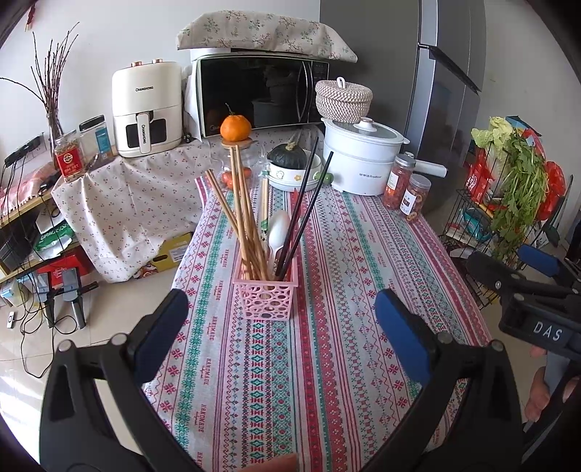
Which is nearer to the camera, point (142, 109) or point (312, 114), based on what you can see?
point (142, 109)

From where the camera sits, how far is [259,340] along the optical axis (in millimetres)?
290

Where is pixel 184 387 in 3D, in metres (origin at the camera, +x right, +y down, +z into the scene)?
(-0.125, 0.208, 0.216)

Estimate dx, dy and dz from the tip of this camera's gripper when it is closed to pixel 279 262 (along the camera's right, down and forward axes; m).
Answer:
(-0.001, 0.012, 0.178)

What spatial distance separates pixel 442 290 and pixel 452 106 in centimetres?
78.9

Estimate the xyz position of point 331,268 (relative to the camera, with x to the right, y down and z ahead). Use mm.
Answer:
(94, 73, 401)

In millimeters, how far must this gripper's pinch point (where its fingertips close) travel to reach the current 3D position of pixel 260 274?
174

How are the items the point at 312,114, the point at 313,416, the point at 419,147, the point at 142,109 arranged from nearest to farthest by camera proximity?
the point at 313,416 → the point at 142,109 → the point at 419,147 → the point at 312,114

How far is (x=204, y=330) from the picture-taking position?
0.961 feet

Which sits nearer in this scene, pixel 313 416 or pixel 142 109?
pixel 313 416

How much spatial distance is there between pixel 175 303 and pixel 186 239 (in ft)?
2.265

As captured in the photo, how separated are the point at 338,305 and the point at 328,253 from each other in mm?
119

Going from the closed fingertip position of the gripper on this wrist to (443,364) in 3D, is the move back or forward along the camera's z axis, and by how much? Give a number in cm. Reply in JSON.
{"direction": "back", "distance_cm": 8.0}

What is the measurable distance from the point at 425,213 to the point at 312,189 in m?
0.811

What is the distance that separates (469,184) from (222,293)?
674 millimetres

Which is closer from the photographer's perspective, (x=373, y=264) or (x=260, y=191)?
(x=373, y=264)

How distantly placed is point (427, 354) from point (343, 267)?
35.3 centimetres

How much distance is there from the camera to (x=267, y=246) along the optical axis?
0.305 meters

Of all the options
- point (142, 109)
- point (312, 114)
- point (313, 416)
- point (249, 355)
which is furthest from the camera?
point (312, 114)

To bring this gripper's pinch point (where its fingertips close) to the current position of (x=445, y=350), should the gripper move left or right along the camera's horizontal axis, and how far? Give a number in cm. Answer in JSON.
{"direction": "right", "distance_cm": 6.1}

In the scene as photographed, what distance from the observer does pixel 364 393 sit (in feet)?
0.720

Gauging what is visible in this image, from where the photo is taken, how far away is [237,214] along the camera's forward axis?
26.4cm

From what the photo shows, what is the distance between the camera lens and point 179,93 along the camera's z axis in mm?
553

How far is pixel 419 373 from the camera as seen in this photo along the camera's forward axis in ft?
0.188

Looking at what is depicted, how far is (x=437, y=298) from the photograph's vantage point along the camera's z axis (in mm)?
334

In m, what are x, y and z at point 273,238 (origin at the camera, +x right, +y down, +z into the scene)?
(-0.009, 0.014, 0.296)

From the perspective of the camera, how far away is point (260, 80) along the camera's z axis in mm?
562
